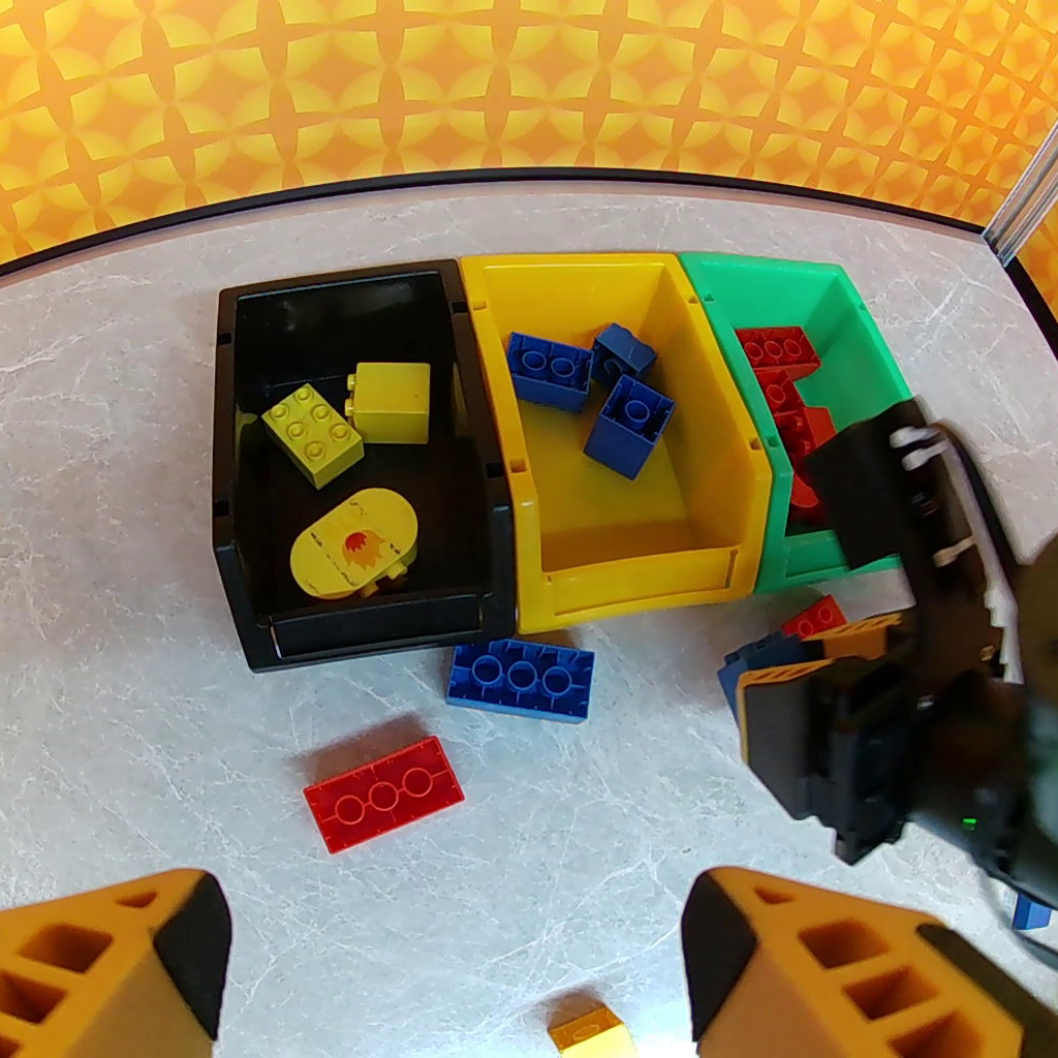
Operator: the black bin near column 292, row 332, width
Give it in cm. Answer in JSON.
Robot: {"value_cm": 11.9}
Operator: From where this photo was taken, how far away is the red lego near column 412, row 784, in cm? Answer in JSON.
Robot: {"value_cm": 29.2}
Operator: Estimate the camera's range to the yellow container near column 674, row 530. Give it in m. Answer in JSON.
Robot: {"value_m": 0.355}
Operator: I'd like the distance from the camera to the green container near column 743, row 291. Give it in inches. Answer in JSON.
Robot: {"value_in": 13.9}
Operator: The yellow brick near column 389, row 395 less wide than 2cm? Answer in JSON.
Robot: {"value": false}
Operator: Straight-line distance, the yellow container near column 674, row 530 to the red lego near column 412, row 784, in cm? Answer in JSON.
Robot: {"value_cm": 18.8}
